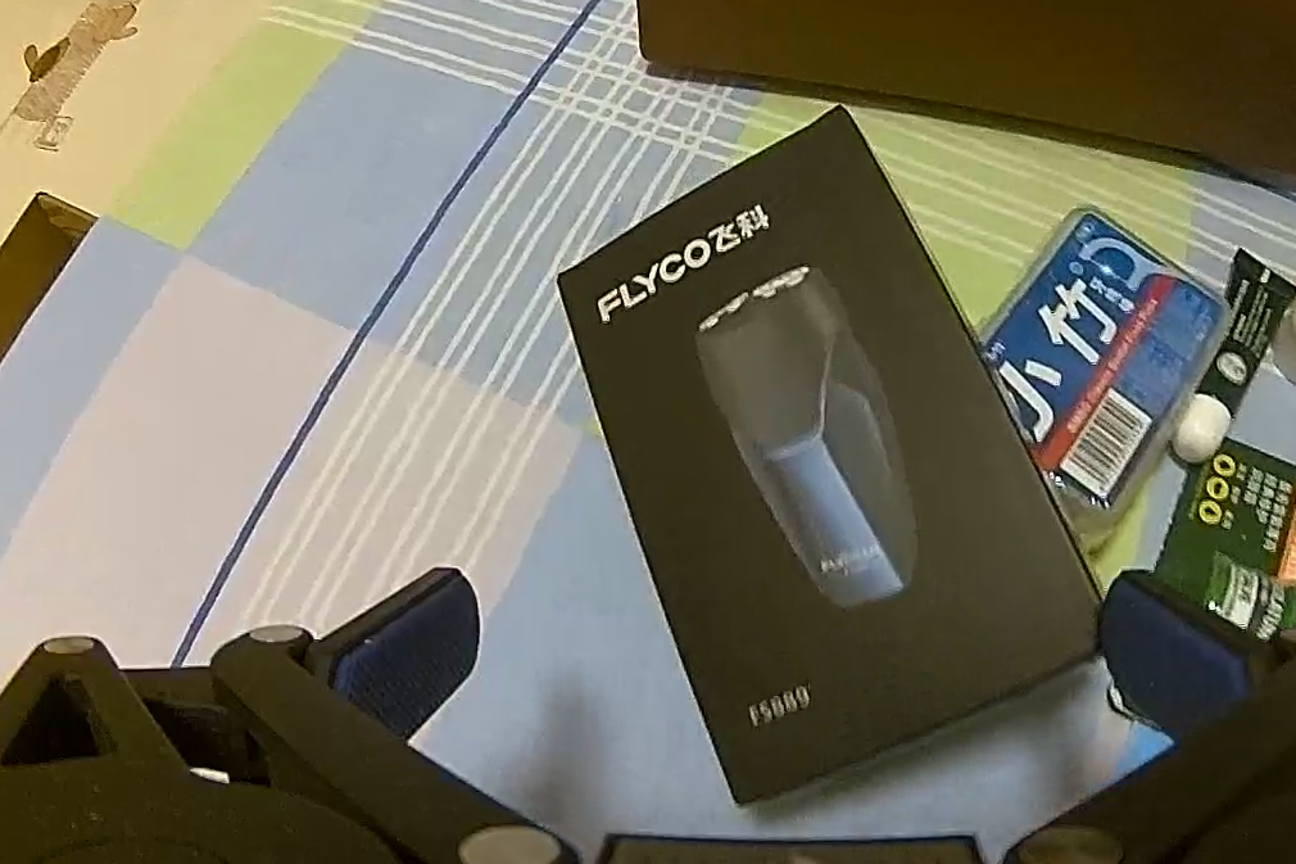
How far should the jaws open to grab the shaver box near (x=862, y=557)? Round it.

3 in

